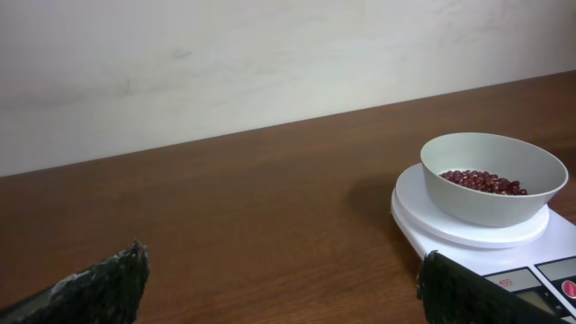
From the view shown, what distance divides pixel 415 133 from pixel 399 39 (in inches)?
8.51

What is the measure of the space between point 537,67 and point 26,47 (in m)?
1.071

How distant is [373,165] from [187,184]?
11.62 inches

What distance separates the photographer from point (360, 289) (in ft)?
0.901

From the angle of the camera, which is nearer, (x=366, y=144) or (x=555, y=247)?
(x=555, y=247)

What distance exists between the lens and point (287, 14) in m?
0.539

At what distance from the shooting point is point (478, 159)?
335 mm

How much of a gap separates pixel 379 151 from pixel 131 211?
39.6 cm

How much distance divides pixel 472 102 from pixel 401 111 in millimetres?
156

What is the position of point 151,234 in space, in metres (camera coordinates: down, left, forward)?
(0.091, 0.175, 0.371)

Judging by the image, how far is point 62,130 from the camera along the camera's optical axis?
1.796 ft

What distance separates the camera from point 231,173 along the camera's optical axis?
1.576ft

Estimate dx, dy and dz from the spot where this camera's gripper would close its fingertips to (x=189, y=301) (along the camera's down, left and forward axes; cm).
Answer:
(10.1, 9.5, 18.7)

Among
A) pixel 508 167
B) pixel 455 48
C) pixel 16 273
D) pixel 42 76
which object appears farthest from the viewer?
pixel 455 48

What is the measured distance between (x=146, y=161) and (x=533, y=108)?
76.3 cm

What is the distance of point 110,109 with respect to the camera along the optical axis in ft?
1.801

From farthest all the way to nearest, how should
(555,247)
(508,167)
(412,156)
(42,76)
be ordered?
(42,76) > (412,156) > (508,167) > (555,247)

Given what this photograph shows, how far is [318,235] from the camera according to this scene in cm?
34.1

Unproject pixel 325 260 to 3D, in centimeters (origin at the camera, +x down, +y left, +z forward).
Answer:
(10.3, -3.9, 30.8)

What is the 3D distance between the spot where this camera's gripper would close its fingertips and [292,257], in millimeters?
231

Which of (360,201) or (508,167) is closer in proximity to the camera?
(508,167)

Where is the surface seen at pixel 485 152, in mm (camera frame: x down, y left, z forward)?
(-12, -224, 330)

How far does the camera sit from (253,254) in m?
0.326

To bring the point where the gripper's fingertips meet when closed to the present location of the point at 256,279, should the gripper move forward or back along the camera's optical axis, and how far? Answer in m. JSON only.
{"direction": "forward", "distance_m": 0.201}

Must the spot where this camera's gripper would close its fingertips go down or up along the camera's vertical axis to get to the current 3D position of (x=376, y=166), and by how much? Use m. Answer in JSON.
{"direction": "up", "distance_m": 0.027}

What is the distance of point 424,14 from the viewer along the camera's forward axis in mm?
591

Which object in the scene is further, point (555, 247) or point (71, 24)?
point (71, 24)
